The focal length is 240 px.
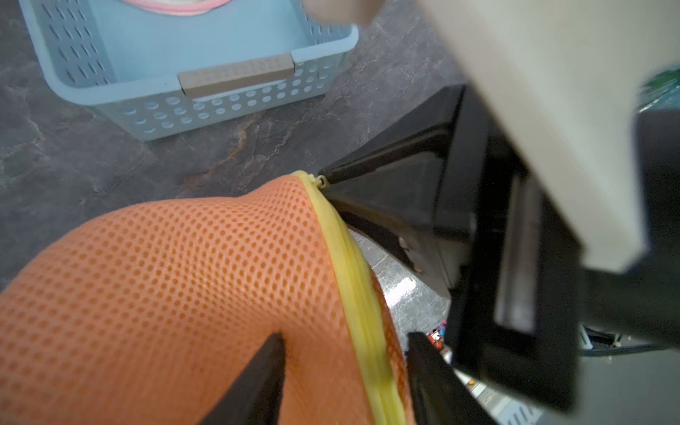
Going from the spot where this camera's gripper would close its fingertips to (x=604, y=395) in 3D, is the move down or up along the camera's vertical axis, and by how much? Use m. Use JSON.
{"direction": "down", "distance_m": 0.183}

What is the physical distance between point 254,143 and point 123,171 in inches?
4.51

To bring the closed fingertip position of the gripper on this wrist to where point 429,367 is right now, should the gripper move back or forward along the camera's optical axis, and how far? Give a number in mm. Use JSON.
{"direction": "back", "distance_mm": 21}

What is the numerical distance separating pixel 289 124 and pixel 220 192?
0.099m

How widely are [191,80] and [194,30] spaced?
0.137 m

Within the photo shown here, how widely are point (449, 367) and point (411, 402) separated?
0.082 ft

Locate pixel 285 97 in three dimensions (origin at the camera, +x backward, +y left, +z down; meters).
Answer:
(-0.245, 0.059, -0.108)

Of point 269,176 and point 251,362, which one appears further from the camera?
point 269,176

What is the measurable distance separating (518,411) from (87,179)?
498mm

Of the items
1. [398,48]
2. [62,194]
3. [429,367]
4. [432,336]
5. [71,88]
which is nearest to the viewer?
[429,367]

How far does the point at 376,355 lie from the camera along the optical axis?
0.078 metres

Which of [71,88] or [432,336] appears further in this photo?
[432,336]

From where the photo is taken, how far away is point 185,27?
246mm

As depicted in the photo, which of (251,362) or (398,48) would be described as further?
(398,48)

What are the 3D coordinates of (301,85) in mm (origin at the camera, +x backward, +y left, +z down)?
(-231, 40, -112)

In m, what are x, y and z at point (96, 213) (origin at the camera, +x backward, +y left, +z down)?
(-0.204, 0.211, 0.003)

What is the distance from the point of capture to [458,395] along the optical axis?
0.208ft

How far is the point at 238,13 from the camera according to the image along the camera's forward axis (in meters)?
0.263

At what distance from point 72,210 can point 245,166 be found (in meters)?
0.141

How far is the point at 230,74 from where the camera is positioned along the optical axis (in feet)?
0.558

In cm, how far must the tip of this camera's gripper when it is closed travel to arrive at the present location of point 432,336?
22.1

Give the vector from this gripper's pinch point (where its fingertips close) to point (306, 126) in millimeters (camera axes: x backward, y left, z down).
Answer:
(-173, 41, -138)

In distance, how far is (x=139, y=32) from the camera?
23.3 centimetres

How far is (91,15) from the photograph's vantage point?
22.3 cm

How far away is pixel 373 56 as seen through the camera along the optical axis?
0.309m

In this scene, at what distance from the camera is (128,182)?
0.213 metres

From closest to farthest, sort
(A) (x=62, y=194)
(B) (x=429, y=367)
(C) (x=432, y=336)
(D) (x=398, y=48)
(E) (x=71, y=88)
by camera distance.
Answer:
(B) (x=429, y=367) → (E) (x=71, y=88) → (A) (x=62, y=194) → (C) (x=432, y=336) → (D) (x=398, y=48)
